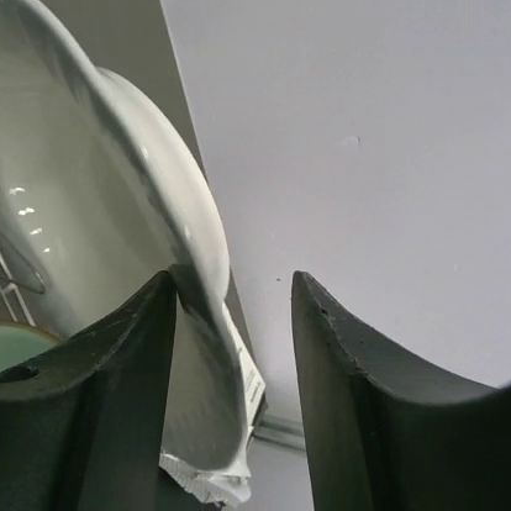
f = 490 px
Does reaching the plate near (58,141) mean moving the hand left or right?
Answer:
Hmm, left.
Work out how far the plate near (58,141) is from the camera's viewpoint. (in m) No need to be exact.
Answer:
The camera is 0.18 m from the plate near (58,141).
